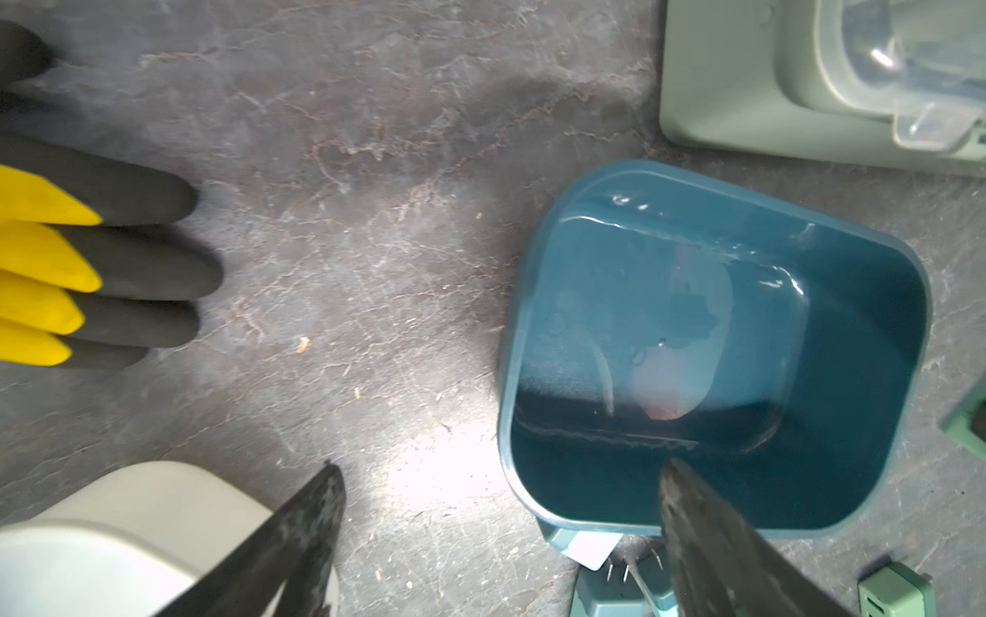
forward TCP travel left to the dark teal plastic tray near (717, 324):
146 mm
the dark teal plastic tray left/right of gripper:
Right
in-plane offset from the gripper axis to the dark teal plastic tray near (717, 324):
Right 154 mm; down 35 mm
